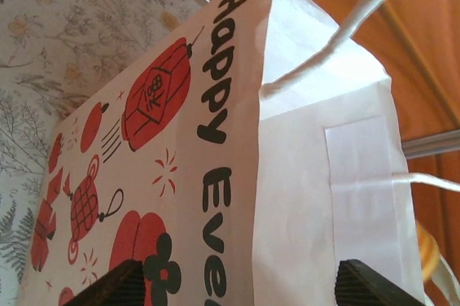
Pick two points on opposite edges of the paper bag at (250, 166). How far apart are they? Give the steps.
Real size ≈ 27.2 cm
Opposite edges: (49, 166), (405, 166)
Size in the image = 405 - 49 = 356 px
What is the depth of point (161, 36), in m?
0.410
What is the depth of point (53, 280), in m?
0.204
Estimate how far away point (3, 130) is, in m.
0.271
